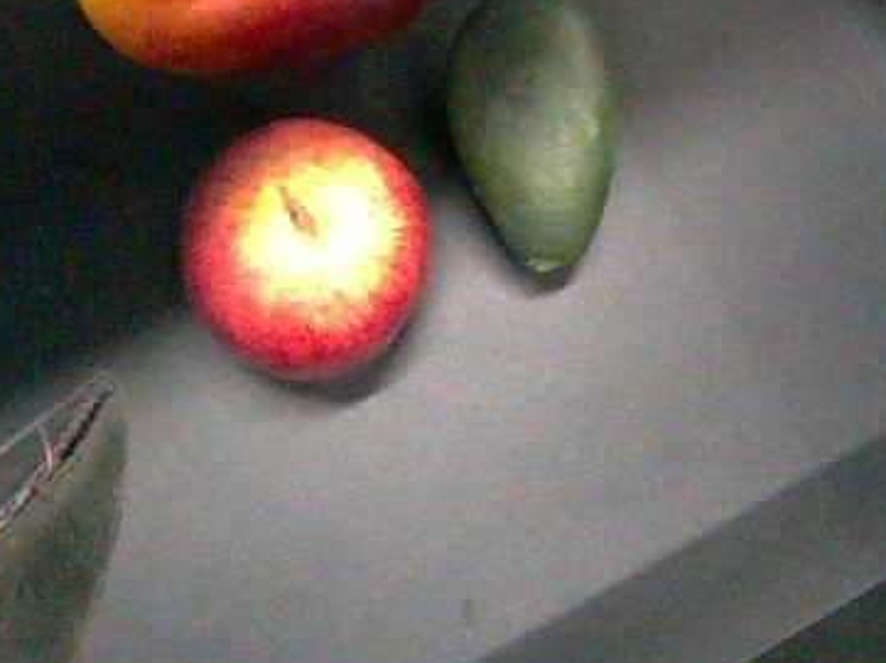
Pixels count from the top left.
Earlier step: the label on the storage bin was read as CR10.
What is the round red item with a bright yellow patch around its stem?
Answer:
It is an apple.
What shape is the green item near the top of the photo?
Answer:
It is a long oval that narrows toward its lower end.
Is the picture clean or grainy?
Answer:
The picture is grainy, with visible noise across it.
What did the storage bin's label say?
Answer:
CR10
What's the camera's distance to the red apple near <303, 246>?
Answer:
273 mm
